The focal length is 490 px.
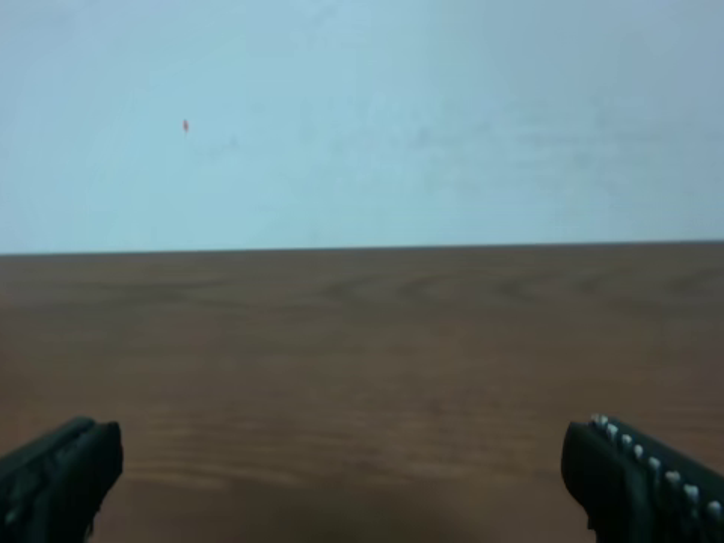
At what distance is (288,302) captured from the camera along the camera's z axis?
0.547m

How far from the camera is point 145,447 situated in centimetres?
38.2

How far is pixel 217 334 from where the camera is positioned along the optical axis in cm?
50.1

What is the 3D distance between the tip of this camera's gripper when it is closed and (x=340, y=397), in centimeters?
34.1

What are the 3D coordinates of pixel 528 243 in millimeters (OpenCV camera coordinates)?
(221, -37, 657)

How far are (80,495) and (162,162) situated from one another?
1.864ft

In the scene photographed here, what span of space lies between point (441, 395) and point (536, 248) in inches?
11.88

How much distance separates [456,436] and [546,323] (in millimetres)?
185

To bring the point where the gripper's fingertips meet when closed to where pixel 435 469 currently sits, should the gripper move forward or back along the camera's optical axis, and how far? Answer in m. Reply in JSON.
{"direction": "forward", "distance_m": 0.270}

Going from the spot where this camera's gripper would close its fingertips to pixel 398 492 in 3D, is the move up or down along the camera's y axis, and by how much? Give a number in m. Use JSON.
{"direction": "down", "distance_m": 0.124}

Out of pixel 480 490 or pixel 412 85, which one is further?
pixel 412 85

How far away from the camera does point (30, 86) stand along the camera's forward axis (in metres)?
0.540

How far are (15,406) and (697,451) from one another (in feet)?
1.845

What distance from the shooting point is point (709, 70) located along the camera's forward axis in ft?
1.808

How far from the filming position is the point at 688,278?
0.583 meters

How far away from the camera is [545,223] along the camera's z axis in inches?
25.33

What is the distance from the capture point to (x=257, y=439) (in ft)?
1.273

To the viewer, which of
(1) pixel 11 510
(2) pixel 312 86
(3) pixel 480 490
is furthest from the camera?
(2) pixel 312 86

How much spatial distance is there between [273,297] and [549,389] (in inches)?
11.86

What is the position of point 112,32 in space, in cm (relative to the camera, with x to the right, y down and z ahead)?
(-26.9, -25.8, 51.5)

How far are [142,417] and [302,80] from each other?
383mm

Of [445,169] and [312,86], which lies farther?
[445,169]

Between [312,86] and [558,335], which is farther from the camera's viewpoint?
[312,86]

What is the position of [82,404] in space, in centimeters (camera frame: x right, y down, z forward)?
(-24.6, 11.7, 41.9)

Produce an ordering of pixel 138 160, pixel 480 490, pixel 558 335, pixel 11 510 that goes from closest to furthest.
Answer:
pixel 11 510, pixel 480 490, pixel 558 335, pixel 138 160

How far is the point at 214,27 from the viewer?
0.517 metres

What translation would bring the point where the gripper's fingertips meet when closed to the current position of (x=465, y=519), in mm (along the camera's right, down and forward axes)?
(74, 134, 237)
